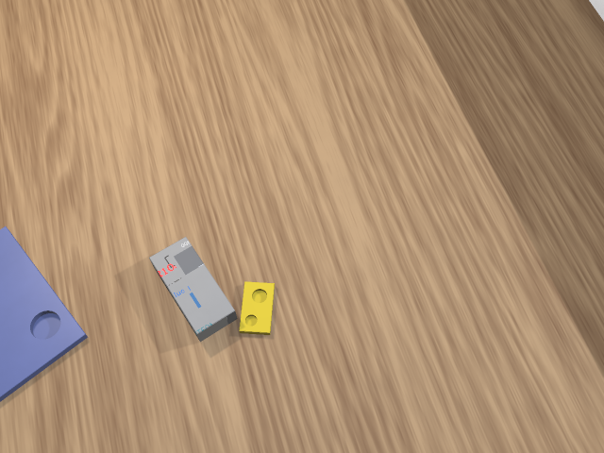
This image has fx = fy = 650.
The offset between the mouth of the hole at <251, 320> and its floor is 0.2 inches.
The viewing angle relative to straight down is 28°.
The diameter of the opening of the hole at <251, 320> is 0.5 inches.
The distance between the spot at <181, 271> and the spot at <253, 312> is 3.8 inches.
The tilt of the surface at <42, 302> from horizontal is 0°.
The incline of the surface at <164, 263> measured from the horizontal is 0°.
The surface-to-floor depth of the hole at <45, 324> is 0.4 inches.
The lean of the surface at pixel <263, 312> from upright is 90°.
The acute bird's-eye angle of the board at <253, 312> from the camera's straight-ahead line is 3°.
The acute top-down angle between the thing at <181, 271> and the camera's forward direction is 34°.
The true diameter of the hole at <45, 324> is 1.4 inches.
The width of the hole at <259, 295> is 0.7 inches.
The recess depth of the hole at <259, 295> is 0.2 inches.
